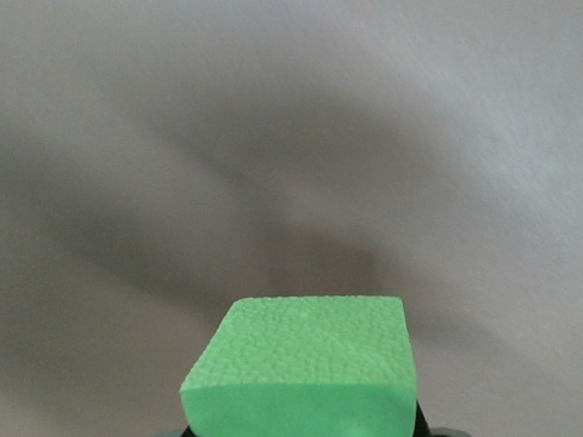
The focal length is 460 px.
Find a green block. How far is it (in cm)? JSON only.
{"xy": [299, 397], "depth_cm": 11.3}
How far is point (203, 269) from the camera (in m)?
0.23
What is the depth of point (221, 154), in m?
0.21
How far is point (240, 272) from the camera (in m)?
0.22
